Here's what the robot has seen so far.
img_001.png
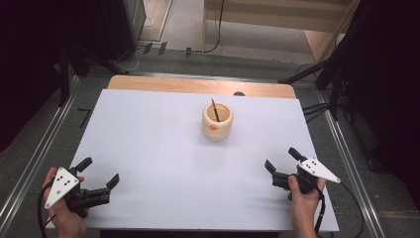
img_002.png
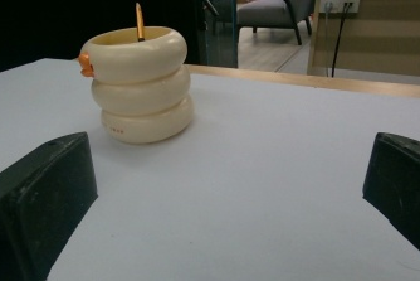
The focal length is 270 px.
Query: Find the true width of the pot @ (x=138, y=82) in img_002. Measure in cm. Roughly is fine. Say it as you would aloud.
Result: nine centimetres
